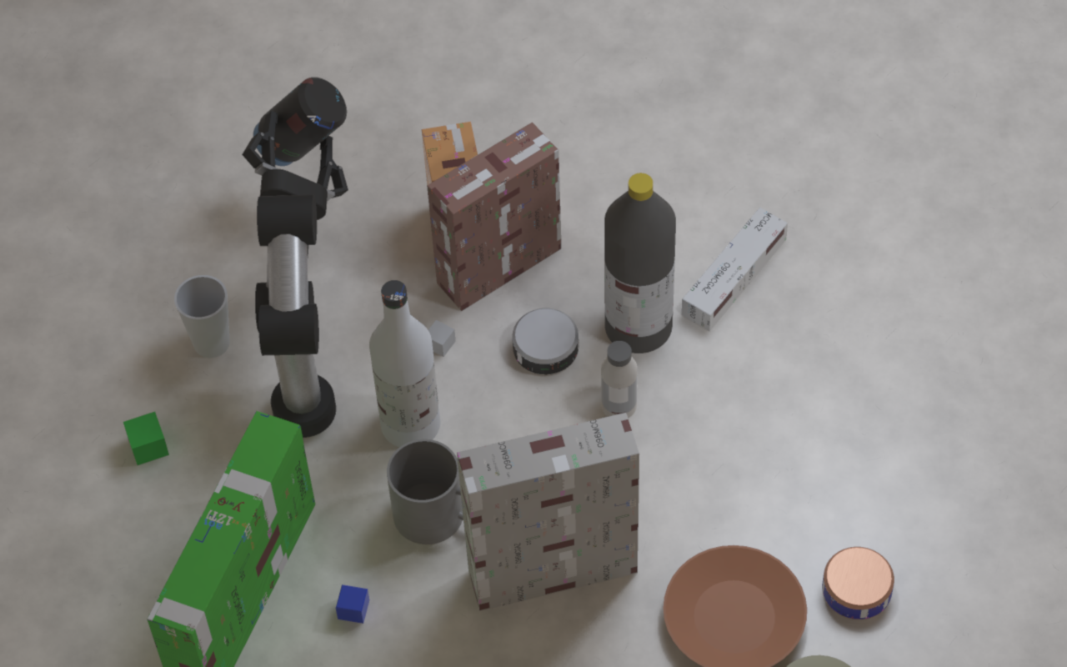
Camera-to-jar near <305, 119> range?
(a) 1.7 metres
(b) 3.3 metres
=> b
i need the depth for the box near <734, 269>
(a) 5.2 metres
(b) 3.4 metres
=> b
Measure how far the surface at <419, 239> and the box near <734, 269> are from each other.
(a) 0.3 metres
(b) 1.0 metres
(c) 0.4 metres
(d) 0.7 metres
=> c
